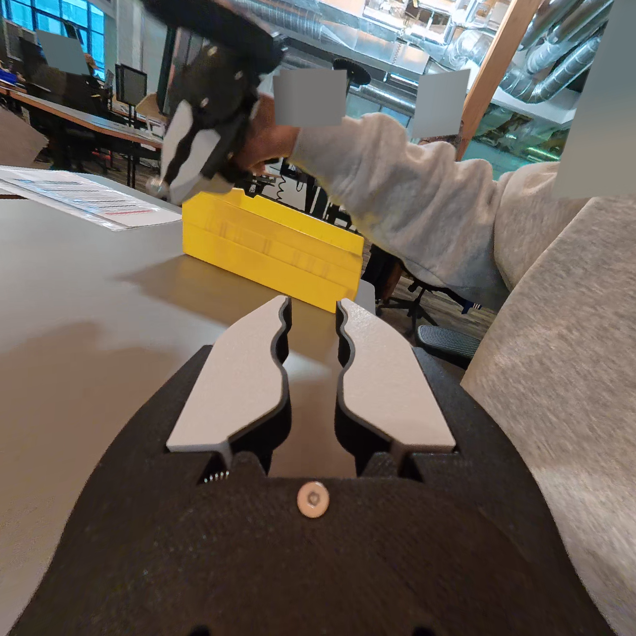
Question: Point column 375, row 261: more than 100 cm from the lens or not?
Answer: Yes.

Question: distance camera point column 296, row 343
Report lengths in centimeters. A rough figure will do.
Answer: That's 32 cm.

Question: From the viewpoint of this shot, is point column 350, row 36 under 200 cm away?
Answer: No.

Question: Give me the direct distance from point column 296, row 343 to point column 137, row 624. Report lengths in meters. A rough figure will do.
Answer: It comes to 0.28 m.

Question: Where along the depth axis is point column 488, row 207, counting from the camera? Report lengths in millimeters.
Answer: That's 341 mm.

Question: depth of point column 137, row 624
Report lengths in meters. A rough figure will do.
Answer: That's 0.04 m.

